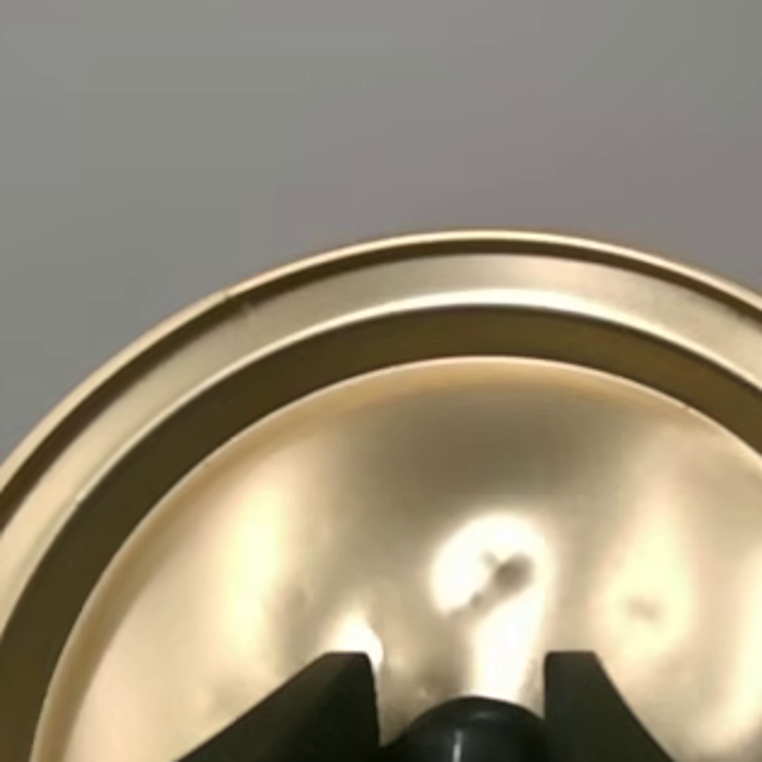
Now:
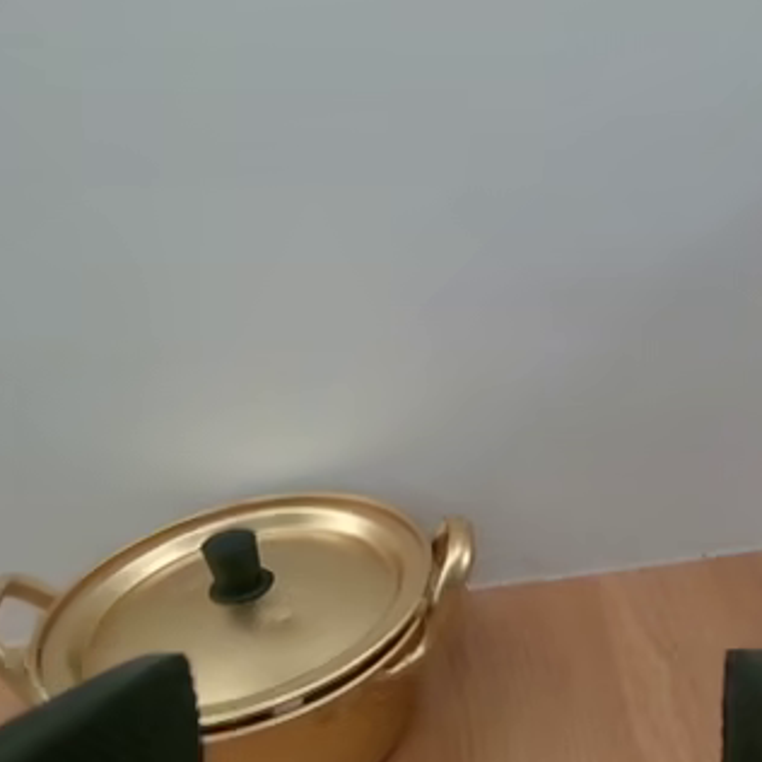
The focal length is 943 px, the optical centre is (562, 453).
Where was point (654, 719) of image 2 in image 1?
out of view
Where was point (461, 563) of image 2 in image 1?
out of view
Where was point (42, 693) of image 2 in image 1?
out of view
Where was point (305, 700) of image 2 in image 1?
out of view
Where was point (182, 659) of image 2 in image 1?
on the gripper
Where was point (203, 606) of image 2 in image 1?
out of view
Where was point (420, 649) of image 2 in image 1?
out of view
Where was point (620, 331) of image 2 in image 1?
out of view
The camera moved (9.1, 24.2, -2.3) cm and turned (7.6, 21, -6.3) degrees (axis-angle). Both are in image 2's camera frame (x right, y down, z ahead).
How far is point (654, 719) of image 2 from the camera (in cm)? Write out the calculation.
In image 1: out of view, so can't triangulate
Depth by eye ≈ 42.0 cm
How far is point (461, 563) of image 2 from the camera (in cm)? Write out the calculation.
In image 1: out of view, so can't triangulate
Depth by eye ≈ 38.7 cm
